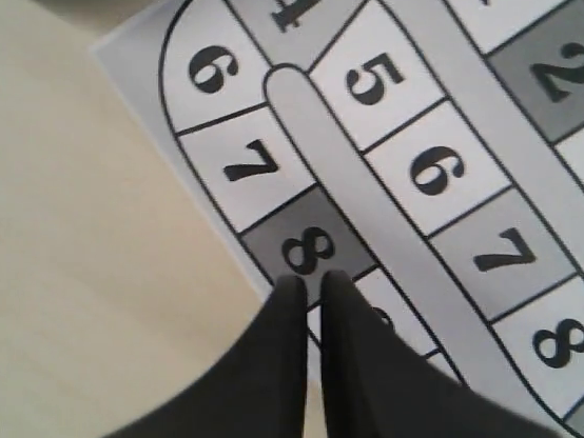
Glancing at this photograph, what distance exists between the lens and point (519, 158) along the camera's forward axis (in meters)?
0.223

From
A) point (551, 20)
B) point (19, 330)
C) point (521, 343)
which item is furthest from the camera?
point (19, 330)

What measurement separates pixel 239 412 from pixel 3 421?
26.2cm

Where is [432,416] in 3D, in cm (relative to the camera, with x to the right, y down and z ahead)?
(1.6, 2.3, 6.2)

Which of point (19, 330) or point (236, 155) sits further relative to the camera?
point (19, 330)

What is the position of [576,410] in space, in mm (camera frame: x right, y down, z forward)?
(126, 84, 237)

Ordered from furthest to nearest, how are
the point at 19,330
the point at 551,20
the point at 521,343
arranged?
the point at 19,330 > the point at 521,343 > the point at 551,20

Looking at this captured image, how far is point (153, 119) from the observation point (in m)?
0.239

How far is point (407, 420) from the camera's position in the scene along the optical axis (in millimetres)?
61

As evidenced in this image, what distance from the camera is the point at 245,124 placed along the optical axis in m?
0.235

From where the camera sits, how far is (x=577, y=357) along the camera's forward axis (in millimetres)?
233

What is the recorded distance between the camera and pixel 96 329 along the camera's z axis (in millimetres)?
257

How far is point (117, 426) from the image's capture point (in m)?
0.264

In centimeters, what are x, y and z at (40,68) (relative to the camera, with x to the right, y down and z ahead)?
(-11.8, -7.1, 24.3)

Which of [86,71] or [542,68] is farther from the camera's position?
[86,71]

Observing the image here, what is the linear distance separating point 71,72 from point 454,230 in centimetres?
19.0

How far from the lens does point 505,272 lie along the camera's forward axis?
231 mm

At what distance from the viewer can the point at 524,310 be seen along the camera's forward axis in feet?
0.763

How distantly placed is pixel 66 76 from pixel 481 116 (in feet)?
0.619

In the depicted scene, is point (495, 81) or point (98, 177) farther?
point (98, 177)

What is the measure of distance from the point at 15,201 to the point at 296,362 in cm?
21.9

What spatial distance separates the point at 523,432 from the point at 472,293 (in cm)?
18.6

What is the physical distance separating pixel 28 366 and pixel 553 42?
285mm
